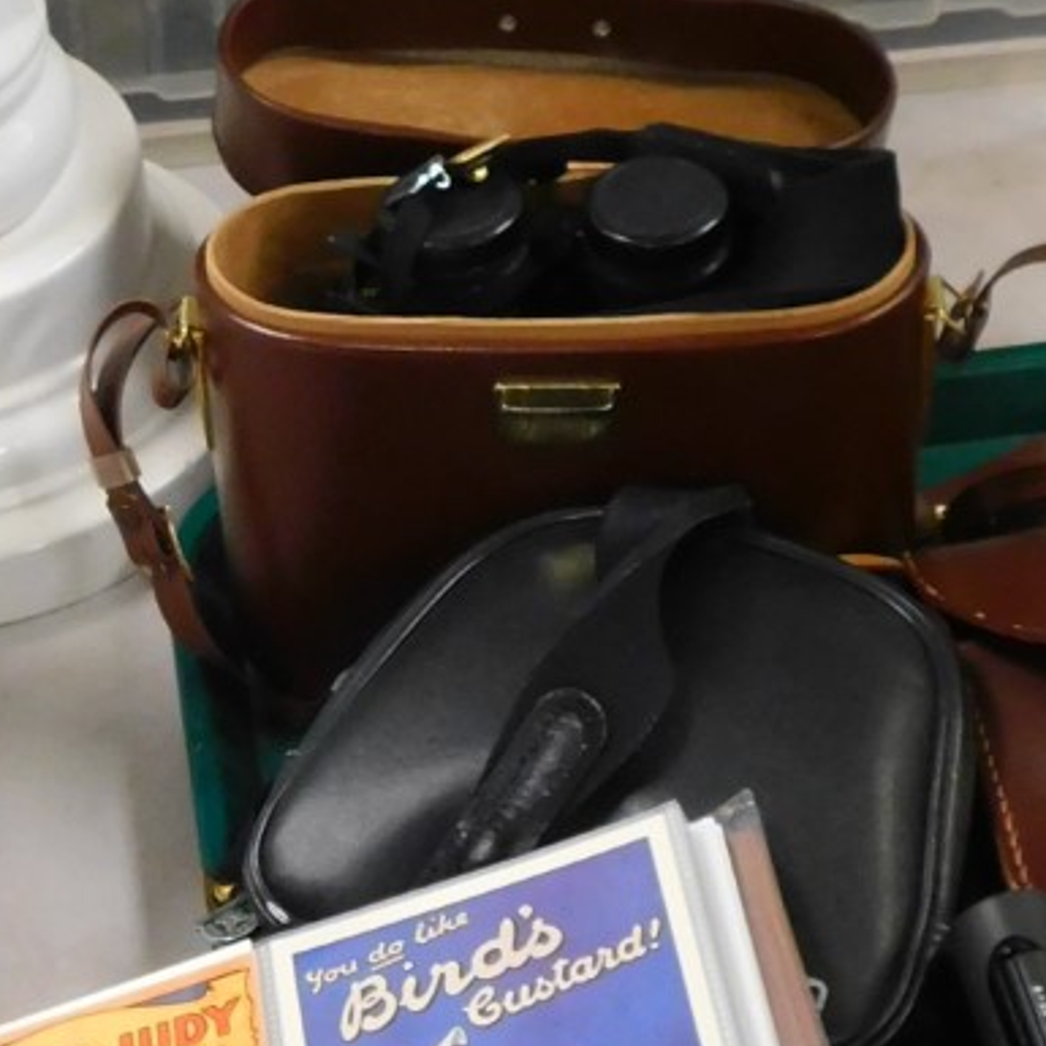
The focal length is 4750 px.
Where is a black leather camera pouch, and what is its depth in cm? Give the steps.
Position in the image: (656, 724)
Opposite edges: (327, 707), (965, 778)
Apparent span = √((965 − 327)² + (778 − 707)²) = 642 px
Actual span ≈ 16.2 cm
Distance = focal length × actual span / apparent span = 4750 × 16.2 / 642 = 119.9 cm
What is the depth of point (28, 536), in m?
1.352
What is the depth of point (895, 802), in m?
1.177
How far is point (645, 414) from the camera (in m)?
1.247
